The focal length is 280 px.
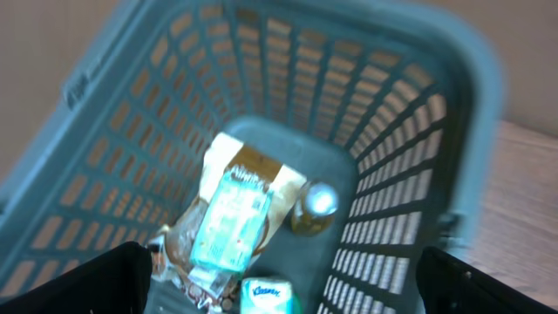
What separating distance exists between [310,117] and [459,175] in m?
0.238

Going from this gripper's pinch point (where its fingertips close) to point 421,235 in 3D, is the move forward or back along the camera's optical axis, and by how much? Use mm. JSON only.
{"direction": "forward", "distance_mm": 101}

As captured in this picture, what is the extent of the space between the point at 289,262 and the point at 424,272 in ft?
1.093

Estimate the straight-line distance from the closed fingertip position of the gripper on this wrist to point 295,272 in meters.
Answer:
0.331

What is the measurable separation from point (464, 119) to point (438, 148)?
1.20 inches

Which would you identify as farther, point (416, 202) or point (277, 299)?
point (277, 299)

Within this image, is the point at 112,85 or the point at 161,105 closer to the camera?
the point at 112,85

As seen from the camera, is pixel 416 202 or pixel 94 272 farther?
pixel 416 202

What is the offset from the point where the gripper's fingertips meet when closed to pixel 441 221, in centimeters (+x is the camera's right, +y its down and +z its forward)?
(10.4, 0.7, 8.4)

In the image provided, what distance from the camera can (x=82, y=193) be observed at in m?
0.245

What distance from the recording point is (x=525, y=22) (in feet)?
1.153

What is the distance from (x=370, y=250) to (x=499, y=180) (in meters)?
0.334

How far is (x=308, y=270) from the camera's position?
0.400 meters

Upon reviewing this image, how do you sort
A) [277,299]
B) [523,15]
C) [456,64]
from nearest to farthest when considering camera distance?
1. [456,64]
2. [277,299]
3. [523,15]

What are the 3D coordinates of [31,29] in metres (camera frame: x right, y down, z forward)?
(-0.289, -0.150, 0.327)

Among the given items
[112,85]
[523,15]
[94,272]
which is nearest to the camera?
[94,272]

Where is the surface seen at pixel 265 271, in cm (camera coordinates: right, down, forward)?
(-2.0, 16.1, 40.1)

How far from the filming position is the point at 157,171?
1.099 ft

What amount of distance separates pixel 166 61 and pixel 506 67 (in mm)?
473

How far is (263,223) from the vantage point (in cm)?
39.1

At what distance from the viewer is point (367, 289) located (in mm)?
249

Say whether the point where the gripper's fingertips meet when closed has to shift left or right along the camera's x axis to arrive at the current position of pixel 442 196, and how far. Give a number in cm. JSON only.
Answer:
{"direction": "right", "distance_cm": 11.0}

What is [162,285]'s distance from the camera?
394 mm

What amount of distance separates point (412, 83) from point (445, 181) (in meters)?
0.109

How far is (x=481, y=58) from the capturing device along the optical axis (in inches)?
7.92

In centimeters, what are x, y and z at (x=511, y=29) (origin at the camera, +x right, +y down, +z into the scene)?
(30.3, -16.8, 36.7)

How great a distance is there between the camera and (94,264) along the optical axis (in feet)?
0.243
